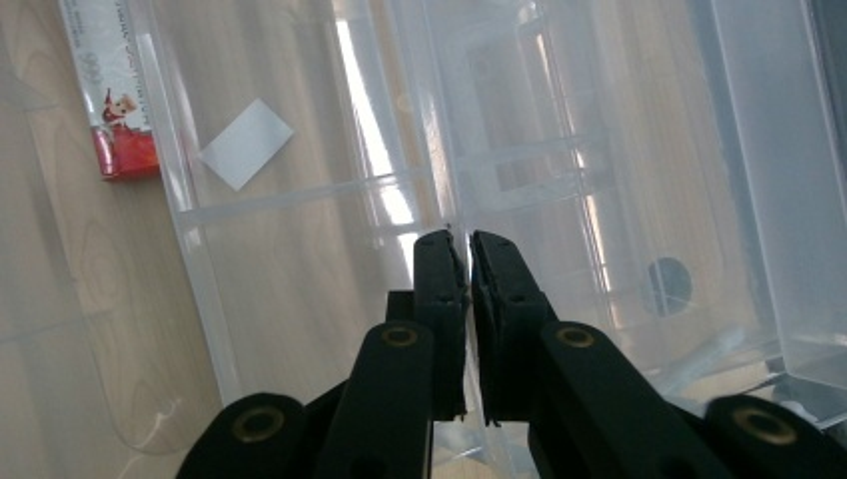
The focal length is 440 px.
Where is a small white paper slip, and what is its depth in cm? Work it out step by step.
Location: (254, 136)
Edges: (218, 173), (274, 116)
Size in the image = sqrt((274 - 218)^2 + (173 - 116)^2) = 80 px
True size ≈ 5.1 cm
Distance from the camera = focal length * true size / size in the image = 440 * 5.1 / 80 = 28.1 cm
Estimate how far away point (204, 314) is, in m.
0.262
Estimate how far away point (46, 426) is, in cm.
23.9
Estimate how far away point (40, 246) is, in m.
0.240
